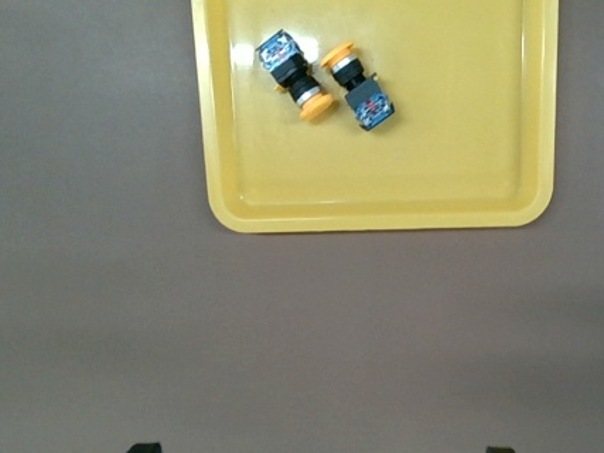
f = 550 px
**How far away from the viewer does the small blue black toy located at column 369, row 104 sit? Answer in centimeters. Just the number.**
50.9

